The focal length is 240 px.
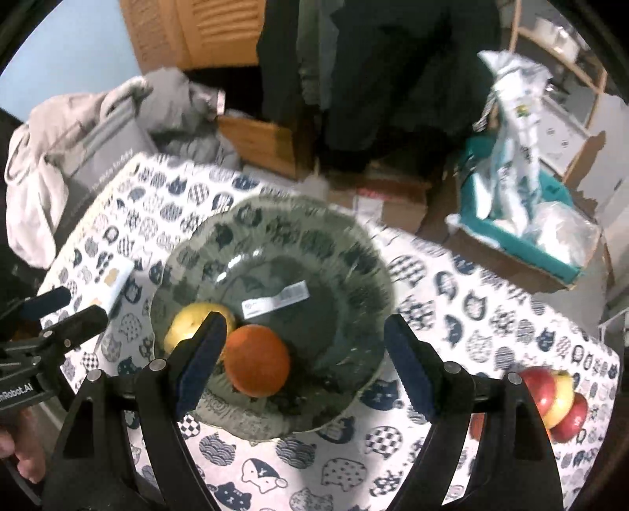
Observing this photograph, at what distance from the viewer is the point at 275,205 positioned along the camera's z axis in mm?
302

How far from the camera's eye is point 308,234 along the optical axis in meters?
0.289

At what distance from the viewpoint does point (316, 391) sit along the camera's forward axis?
0.206m

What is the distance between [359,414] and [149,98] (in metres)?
0.828

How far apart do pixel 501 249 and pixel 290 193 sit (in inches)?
14.79

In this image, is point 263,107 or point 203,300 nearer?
point 203,300

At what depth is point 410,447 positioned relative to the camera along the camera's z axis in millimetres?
163

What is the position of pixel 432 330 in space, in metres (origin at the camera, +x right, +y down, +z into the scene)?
(0.128, 0.076, 0.209)

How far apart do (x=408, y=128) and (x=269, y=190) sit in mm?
346

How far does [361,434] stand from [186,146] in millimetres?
841

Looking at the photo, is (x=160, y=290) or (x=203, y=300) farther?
(x=203, y=300)

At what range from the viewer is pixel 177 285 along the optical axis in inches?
10.51

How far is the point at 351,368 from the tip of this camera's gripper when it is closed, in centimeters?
10.5

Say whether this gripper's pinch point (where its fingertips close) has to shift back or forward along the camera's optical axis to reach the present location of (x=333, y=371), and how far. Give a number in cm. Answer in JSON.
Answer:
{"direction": "forward", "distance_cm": 8.3}

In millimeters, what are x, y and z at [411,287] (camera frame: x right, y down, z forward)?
(113, 34, 237)

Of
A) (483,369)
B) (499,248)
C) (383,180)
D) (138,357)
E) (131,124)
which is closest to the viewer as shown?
(483,369)

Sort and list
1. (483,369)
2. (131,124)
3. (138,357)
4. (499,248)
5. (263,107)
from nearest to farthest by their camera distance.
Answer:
(483,369)
(138,357)
(499,248)
(131,124)
(263,107)

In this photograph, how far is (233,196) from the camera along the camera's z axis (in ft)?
1.054

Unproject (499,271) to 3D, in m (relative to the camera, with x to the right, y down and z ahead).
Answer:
(0.388, 0.034, 0.364)

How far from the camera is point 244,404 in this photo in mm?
212

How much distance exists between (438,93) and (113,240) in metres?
0.650

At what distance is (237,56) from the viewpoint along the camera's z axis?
481mm

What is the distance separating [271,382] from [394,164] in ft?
2.335

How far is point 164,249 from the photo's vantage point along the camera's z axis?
310 mm

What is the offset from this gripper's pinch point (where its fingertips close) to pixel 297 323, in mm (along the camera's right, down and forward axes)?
(-8, 35, 118)

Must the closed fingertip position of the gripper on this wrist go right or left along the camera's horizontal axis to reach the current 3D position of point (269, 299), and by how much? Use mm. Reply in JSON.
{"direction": "left", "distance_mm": 39}
